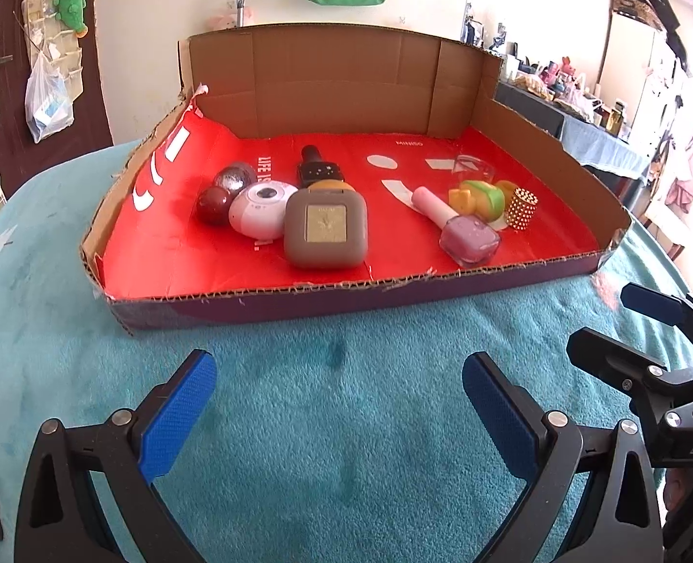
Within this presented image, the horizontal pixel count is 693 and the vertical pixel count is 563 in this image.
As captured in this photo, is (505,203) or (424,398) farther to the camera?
(505,203)

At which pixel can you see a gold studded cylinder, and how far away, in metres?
(522, 208), 0.219 metres

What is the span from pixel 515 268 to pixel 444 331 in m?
0.053

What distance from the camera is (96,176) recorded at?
258 millimetres

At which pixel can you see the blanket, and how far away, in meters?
(340, 444), 0.118 meters

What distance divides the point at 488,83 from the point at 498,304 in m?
0.298

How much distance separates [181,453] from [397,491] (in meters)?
0.096

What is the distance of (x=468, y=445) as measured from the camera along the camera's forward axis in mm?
119

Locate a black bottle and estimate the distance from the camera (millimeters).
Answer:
[316,167], 223 millimeters

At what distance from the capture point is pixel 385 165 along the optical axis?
28.4 cm

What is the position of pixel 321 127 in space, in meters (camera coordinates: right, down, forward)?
(-0.028, -0.182, 0.321)

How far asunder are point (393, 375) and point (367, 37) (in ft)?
1.072

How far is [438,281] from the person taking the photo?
13.6 cm

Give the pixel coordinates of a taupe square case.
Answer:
(326, 228)

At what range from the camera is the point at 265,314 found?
14.1 centimetres

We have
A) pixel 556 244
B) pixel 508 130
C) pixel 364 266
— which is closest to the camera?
pixel 364 266

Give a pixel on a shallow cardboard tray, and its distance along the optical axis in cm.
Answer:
[292, 293], 12.2 cm

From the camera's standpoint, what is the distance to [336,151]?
0.967 feet

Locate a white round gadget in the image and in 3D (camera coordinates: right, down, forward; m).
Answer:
(263,208), at (-0.052, -0.045, 0.179)

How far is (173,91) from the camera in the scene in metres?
0.981

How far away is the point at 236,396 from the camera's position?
0.126 meters

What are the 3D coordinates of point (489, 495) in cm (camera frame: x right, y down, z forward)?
(6.7, 10.0, 10.1)

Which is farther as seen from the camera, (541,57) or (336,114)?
(541,57)
